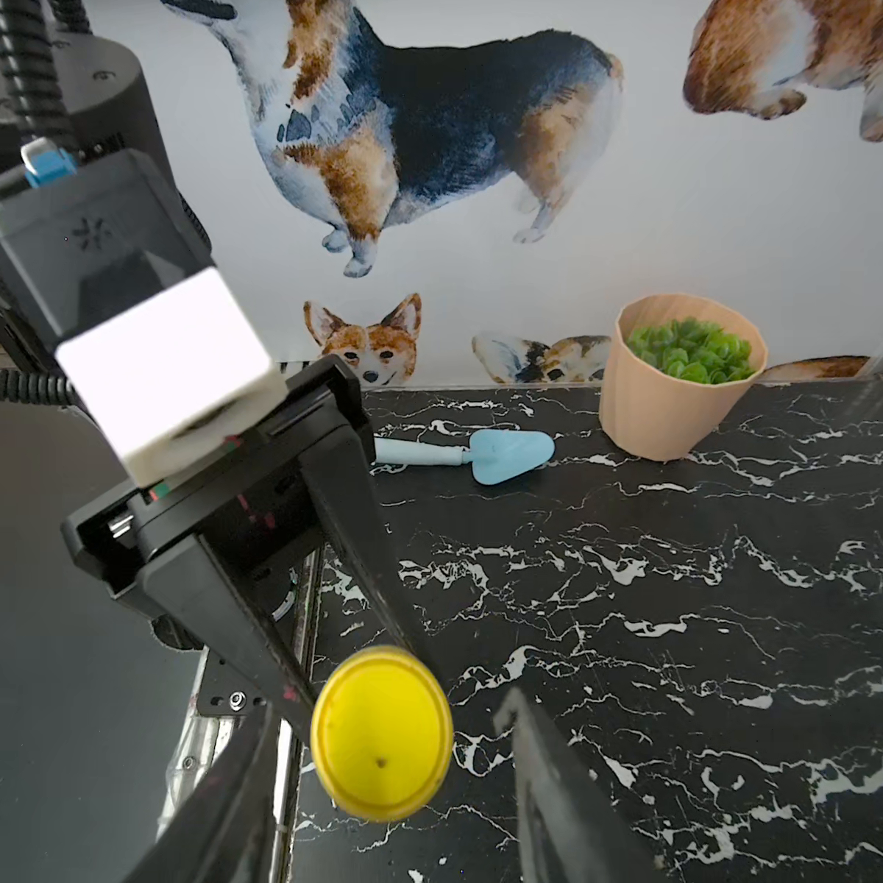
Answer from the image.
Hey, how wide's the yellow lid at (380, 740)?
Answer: 1.3in
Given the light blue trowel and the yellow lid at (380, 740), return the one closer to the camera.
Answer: the yellow lid
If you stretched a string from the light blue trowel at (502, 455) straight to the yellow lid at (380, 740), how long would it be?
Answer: 17.4in
